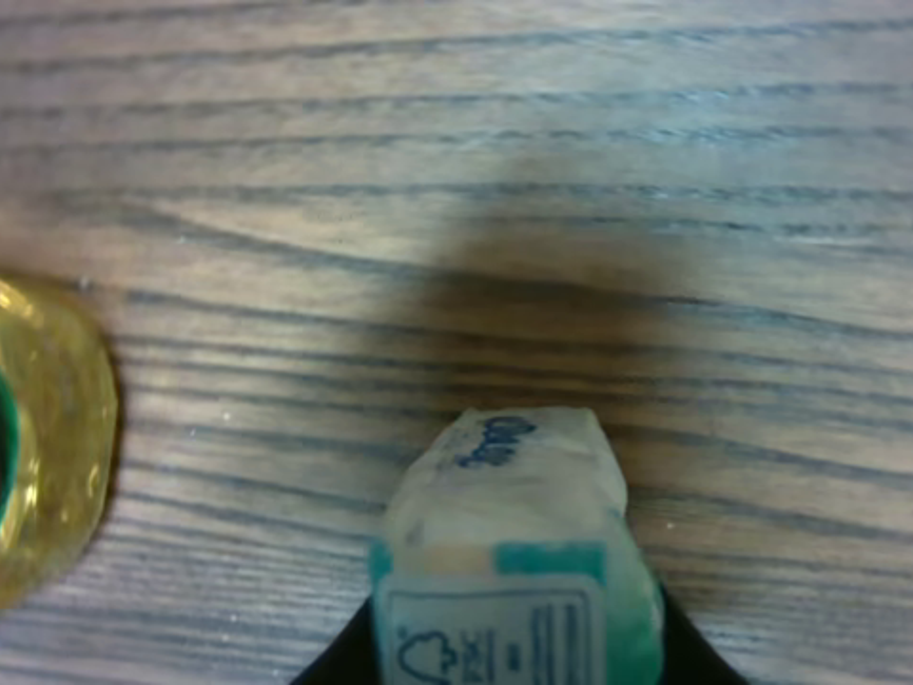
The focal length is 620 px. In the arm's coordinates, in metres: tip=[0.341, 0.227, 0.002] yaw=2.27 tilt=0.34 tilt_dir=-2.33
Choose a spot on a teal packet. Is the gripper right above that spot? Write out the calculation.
Teal packet: pixel (518, 602)
Where the gripper would land: (541, 540)
Error right in the image ≈ 0.000 m
Error up in the image ≈ 0.013 m, ignoring height (the point only appears below the landing spot because of the viewpoint)
Image right, in the arm's axes = (cos(yaw), sin(yaw)) = (cos(2.27), sin(2.27)) = (-0.644, 0.765)
Image up, in the arm's axes = (-sin(yaw), cos(yaw)) = (-0.765, -0.644)
Move = error right × image right + error up × image up = 0.000 × (-0.644, 0.765) + 0.013 × (-0.765, -0.644) = (-0.010, -0.008) m
New position = tip + move = (0.341, 0.227) + (-0.010, -0.008) = (0.331, 0.219) m
Distance to move = √((-0.010)² + (-0.008)²) = 0.013 m
Lined up (within 0.02 m)? 0.013 < 0.02, so yes
